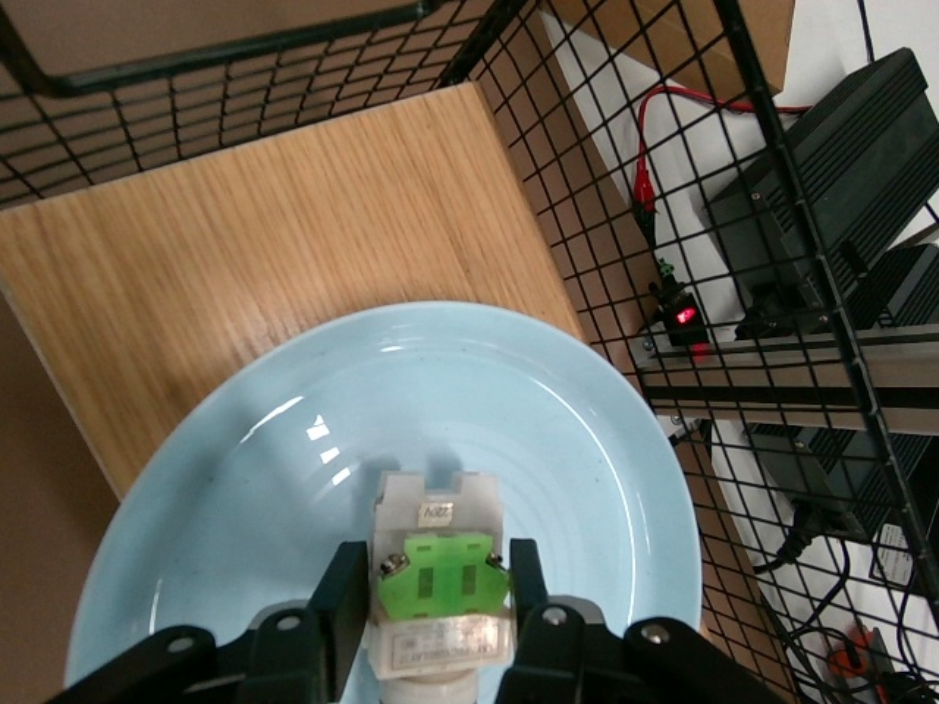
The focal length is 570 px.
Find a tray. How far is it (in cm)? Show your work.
Position in the image: (266, 264)
Opposite edges: (41, 362), (524, 197)
Span in pixels = √((524 − 41)² + (362 − 197)²) = 510 px
Physical span ≈ 15.3 cm
Depth = focal length × physical span ÷ span in pixels = 570 × 15.3 ÷ 510 = 17.1 cm
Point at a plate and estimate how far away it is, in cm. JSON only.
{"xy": [587, 440], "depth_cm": 20.2}
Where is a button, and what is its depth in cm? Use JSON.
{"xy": [437, 572], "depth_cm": 14.2}
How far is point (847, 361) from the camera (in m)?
0.13
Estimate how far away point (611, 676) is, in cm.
10.5
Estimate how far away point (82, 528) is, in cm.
27.7
